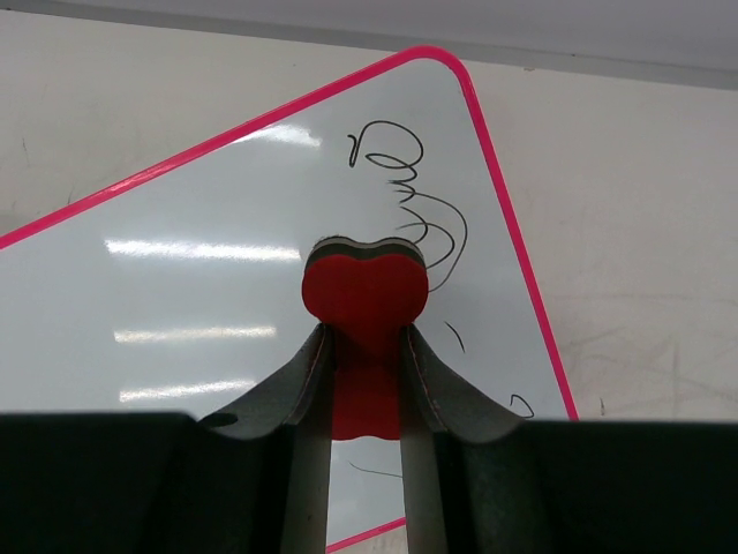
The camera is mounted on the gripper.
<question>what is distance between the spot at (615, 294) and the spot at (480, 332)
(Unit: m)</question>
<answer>0.160 metres</answer>
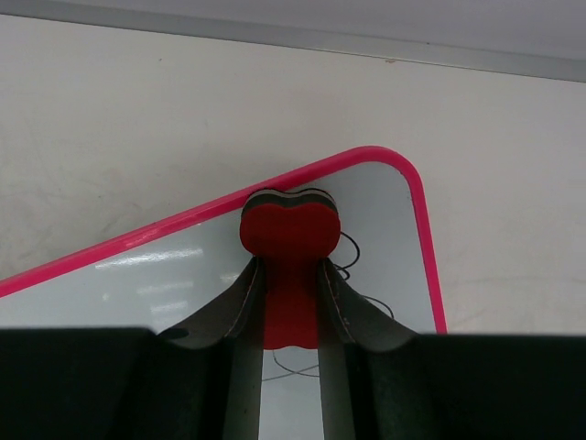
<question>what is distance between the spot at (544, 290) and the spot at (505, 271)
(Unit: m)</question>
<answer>0.036 metres</answer>
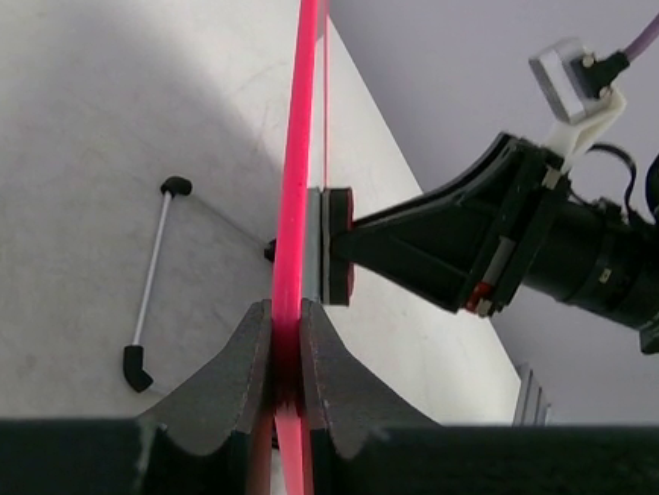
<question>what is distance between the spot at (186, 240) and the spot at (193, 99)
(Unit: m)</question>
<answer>0.138 metres</answer>
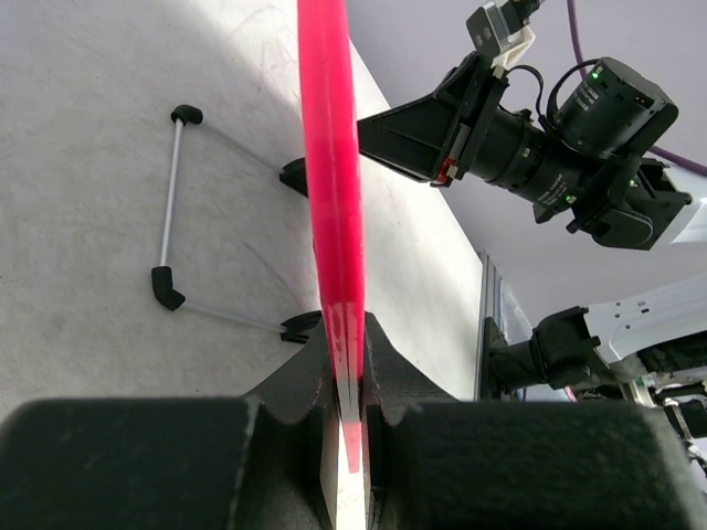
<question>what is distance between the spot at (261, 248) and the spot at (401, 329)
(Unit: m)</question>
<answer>0.197 metres</answer>
